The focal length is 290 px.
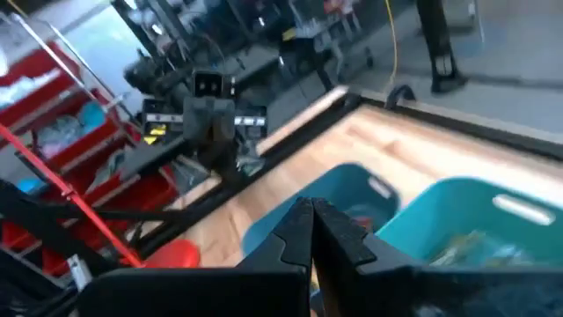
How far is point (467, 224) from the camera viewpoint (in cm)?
32.4

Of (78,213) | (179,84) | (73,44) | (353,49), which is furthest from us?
(353,49)

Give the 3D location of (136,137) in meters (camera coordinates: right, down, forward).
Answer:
(-1.217, -0.167, 2.287)

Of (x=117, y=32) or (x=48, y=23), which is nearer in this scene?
(x=48, y=23)

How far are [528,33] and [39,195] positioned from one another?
12.965 feet

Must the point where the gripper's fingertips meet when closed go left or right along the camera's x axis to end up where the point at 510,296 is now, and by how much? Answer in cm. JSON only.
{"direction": "right", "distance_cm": 1.7}

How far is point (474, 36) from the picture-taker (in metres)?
2.622

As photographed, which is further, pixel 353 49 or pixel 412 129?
pixel 353 49

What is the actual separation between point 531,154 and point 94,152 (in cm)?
243.2

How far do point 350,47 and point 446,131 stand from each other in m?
3.116

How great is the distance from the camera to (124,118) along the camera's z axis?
7.494ft

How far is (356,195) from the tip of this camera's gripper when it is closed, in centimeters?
34.1

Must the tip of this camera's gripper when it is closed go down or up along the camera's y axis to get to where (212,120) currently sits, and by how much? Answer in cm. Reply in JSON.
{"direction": "up", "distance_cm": 7.2}

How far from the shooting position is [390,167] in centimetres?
49.7

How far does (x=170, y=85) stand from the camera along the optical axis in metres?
0.480

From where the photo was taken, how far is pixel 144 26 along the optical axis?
9.849 ft

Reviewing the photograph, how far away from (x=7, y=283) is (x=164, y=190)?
3.954 feet

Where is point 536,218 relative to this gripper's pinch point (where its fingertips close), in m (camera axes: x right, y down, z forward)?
(0.222, 0.038, 0.154)

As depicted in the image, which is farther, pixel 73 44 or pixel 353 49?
pixel 353 49

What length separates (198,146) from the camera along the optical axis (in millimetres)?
591

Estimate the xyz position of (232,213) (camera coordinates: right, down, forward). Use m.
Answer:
(-0.121, 0.121, 0.629)

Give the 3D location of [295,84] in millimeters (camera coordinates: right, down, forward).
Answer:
(97, -924, 3537)

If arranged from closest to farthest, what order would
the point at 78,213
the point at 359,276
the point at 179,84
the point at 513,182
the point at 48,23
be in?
the point at 359,276, the point at 513,182, the point at 179,84, the point at 78,213, the point at 48,23

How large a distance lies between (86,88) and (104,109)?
0.180 metres

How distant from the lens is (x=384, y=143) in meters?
0.558

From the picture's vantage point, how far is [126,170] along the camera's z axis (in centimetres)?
117.1

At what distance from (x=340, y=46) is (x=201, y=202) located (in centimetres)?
306.3
